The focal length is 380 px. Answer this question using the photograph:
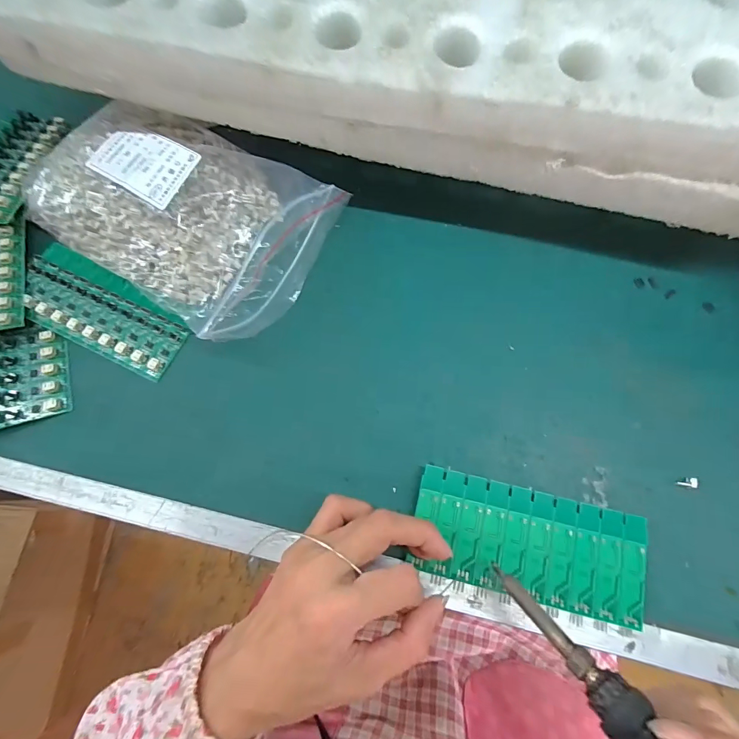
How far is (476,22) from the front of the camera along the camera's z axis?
21.9cm

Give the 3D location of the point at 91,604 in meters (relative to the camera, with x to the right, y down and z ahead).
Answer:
(-0.659, 0.557, 0.910)

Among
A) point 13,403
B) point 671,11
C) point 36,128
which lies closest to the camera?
point 671,11

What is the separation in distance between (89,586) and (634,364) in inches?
45.99

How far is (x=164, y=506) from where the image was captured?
9.99 inches

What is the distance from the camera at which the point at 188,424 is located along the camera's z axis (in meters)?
0.277

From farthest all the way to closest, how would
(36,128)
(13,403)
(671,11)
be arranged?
(36,128) > (13,403) > (671,11)

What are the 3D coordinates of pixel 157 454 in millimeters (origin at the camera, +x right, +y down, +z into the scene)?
(-149, 60, 270)

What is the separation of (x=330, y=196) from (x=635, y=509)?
312 millimetres

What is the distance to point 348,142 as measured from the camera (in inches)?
10.57

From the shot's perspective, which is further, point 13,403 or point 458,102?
point 13,403

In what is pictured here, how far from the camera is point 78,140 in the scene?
0.313 m

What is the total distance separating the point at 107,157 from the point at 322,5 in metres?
0.192

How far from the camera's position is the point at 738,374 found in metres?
0.277

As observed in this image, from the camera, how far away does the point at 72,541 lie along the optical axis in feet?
2.598

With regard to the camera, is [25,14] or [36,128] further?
[36,128]

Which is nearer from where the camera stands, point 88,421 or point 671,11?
point 671,11

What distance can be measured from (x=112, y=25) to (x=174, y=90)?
0.041 metres

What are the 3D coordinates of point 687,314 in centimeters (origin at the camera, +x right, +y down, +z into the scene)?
(24.0, -4.2, 29.0)

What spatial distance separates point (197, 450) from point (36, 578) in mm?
701

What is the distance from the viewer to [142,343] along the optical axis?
0.289 metres

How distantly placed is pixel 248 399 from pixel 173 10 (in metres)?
0.243

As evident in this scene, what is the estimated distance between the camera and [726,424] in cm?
26.4
